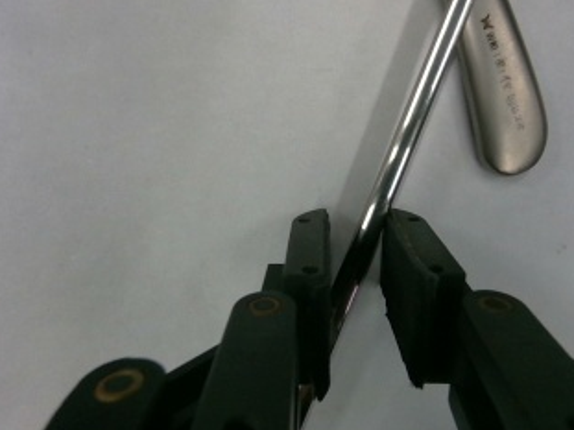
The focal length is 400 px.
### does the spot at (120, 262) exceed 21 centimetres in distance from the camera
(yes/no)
No.

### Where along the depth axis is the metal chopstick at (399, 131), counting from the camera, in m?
Depth: 0.104 metres.

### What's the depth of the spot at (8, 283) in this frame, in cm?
11.6 centimetres or so.

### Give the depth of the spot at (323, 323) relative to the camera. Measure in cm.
That's 7.0 centimetres.

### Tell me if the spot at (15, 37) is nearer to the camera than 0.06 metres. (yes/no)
No.

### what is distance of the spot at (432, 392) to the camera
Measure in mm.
Around 114 millimetres.

